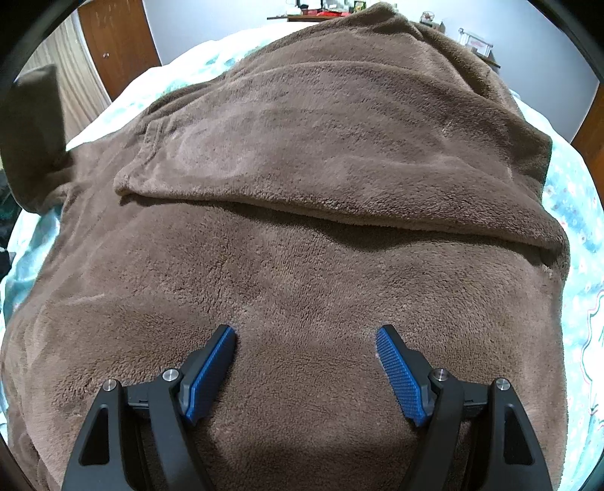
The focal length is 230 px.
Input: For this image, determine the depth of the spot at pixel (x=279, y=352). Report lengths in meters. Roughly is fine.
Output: 0.10
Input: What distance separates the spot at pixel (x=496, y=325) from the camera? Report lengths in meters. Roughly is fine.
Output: 0.09
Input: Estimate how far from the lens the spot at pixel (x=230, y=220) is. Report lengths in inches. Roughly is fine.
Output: 5
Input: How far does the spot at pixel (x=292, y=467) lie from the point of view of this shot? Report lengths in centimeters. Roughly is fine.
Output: 7
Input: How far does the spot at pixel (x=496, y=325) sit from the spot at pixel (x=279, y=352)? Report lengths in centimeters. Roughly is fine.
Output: 11
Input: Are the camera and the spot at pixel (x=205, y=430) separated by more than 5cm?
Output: yes
